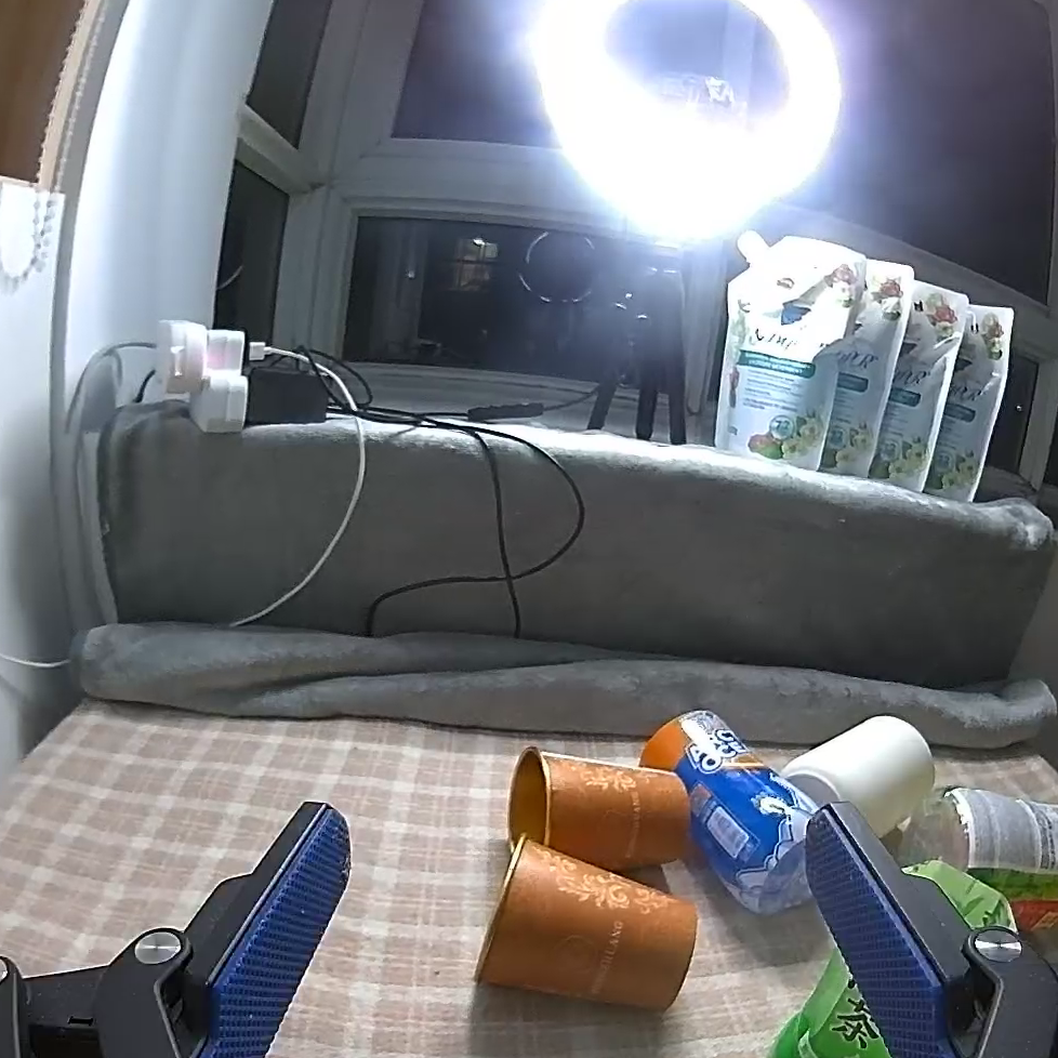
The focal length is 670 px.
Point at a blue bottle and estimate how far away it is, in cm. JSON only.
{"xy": [749, 831], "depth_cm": 31.9}
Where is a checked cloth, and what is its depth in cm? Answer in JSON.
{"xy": [159, 863], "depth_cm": 29.1}
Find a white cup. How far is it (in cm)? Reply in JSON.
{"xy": [868, 771], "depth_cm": 35.8}
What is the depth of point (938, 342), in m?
0.556
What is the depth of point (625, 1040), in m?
0.251
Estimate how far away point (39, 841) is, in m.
0.275
